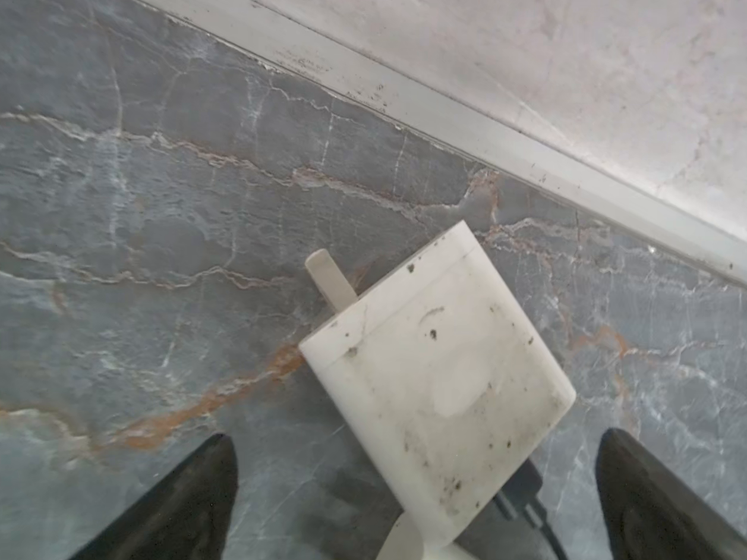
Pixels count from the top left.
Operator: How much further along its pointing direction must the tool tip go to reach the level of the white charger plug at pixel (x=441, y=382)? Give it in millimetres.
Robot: 11 millimetres
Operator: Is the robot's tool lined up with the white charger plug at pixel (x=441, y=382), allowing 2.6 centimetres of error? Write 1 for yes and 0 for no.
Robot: 1
